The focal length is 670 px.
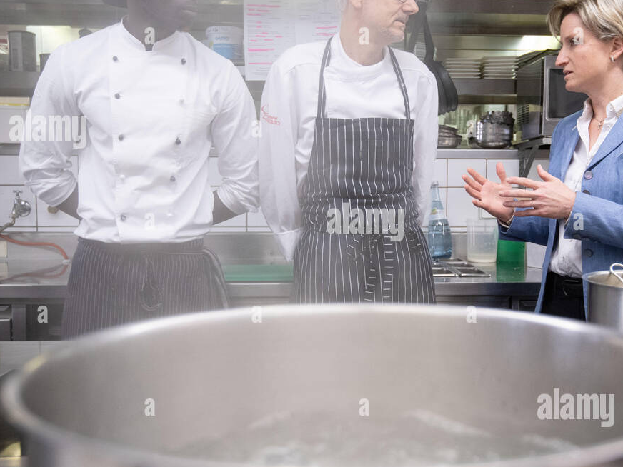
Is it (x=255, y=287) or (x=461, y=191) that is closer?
(x=255, y=287)

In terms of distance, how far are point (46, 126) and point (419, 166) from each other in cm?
86

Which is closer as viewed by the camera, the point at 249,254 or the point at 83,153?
the point at 83,153

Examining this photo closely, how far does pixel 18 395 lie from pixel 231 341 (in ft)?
0.62

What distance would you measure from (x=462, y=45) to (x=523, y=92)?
70cm

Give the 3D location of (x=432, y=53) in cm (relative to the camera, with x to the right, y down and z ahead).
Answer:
(35, -51, 189)

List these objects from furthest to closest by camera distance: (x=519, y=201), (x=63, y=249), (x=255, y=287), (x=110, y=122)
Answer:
(x=63, y=249), (x=255, y=287), (x=110, y=122), (x=519, y=201)

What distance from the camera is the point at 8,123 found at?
7.31 ft

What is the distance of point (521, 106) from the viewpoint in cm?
226

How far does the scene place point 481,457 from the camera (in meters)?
0.44

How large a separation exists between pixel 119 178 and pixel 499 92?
1.32 meters

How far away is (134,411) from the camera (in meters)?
0.45

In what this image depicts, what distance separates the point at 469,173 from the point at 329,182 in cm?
43

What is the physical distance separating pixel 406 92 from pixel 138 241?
69 cm

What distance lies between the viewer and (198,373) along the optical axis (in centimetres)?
48

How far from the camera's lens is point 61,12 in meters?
1.96

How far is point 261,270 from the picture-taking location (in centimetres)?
208

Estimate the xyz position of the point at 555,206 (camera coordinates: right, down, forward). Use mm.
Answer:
(398, -44, 1059)

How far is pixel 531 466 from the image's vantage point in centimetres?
24

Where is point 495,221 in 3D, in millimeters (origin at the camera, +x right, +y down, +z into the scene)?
(633, -43, 2248)

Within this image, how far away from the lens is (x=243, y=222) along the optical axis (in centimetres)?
237

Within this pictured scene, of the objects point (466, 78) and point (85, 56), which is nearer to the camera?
point (85, 56)

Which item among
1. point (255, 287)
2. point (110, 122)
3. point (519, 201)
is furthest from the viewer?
point (255, 287)
